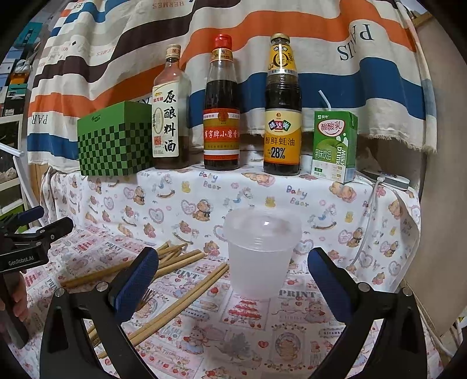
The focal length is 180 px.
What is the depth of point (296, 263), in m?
0.28
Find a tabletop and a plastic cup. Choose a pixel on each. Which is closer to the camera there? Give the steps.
Tabletop: at (263, 335), depth ≈ 15.1 cm
Plastic cup: at (260, 251), depth ≈ 17.5 cm
Comparison: 15.1 < 17.5
Closer to the camera: tabletop
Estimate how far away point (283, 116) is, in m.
0.23
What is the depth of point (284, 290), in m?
0.22
